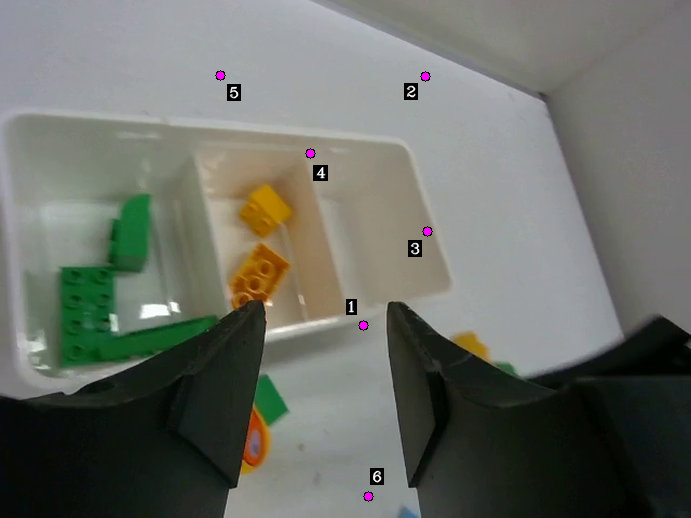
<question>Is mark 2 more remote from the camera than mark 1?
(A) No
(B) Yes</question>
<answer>(B)</answer>
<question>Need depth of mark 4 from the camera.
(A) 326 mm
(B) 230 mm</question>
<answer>(A)</answer>
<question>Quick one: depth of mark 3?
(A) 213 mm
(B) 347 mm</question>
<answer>(B)</answer>
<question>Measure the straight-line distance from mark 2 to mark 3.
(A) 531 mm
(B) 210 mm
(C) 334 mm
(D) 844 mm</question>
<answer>(C)</answer>
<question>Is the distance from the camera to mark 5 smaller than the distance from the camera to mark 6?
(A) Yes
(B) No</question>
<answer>(B)</answer>
